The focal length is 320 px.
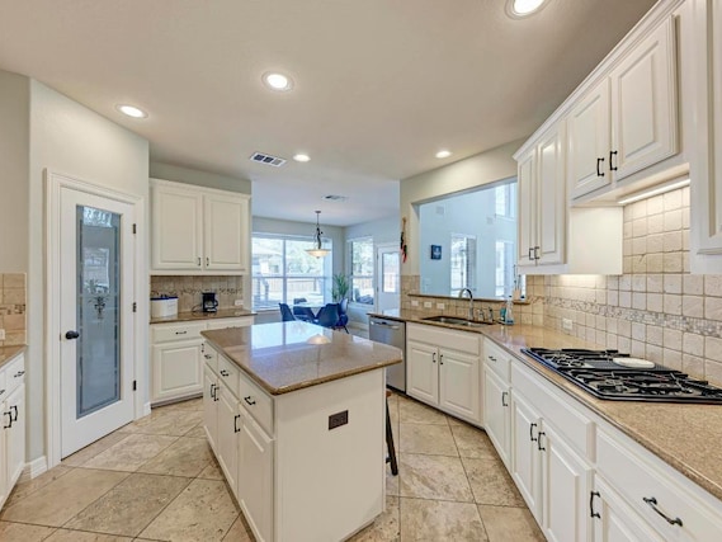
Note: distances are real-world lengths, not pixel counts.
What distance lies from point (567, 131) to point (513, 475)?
2141 millimetres

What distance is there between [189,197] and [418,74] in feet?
9.41

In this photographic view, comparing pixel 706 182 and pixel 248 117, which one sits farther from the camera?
pixel 248 117

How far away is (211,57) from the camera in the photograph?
188 cm

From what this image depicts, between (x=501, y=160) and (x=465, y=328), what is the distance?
1695 mm

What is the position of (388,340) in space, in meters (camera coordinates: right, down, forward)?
(0.31, 0.78, 3.53)

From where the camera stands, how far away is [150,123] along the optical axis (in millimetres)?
2734

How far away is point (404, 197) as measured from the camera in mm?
4385

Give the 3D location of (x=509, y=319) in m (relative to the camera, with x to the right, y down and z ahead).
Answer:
(1.39, 0.45, 2.97)

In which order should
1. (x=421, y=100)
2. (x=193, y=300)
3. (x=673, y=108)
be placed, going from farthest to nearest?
(x=193, y=300) > (x=421, y=100) > (x=673, y=108)

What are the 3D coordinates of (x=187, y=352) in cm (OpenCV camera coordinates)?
(-184, 86, 337)

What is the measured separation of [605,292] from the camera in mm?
2057

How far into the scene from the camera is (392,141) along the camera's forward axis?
3.07 m

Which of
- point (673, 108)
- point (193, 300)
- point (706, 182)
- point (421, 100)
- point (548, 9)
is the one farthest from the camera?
point (193, 300)

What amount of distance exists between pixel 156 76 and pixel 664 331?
3312mm

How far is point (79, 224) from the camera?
246 cm

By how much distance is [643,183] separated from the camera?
143cm

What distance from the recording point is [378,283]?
295 inches

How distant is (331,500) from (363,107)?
255cm

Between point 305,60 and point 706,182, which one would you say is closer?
point 706,182

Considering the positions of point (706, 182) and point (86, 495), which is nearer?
point (706, 182)

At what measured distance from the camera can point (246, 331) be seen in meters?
2.50

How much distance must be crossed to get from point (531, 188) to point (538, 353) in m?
1.25
